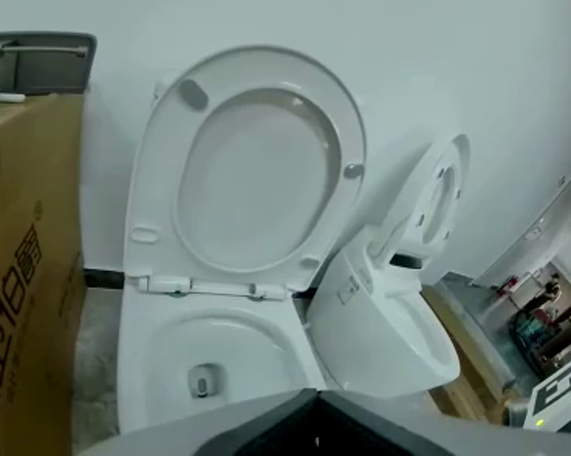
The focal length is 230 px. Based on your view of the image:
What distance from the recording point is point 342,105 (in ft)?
1.092

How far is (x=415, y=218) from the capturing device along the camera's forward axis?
66.9 cm

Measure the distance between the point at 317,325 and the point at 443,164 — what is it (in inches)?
30.47

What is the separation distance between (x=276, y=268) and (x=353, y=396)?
369mm

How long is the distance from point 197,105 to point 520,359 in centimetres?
312.0

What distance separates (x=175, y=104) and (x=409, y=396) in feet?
4.410

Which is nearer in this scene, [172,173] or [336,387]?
[172,173]

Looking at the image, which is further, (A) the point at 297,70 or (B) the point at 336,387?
(B) the point at 336,387

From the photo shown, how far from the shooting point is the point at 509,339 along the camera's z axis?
1669 mm

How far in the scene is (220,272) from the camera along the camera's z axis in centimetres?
41.2

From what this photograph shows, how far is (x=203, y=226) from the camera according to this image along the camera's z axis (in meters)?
0.362

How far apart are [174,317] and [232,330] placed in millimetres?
143

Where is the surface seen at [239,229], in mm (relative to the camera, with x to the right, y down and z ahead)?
(-76, 2, 389)

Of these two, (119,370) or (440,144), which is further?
(440,144)

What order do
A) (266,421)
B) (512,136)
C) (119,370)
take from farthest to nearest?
(512,136)
(119,370)
(266,421)

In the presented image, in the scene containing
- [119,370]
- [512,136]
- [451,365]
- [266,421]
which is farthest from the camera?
[512,136]

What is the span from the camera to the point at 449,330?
121.2 centimetres

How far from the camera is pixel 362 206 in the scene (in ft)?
2.890

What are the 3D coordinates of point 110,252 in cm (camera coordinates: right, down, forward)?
(-55.0, 5.5, 65.8)

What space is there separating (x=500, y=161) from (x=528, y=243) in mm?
2320

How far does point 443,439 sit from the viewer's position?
0.140ft

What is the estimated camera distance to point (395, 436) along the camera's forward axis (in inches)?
1.92

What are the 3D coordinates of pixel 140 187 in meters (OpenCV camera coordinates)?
(-0.188, -0.058, 0.289)
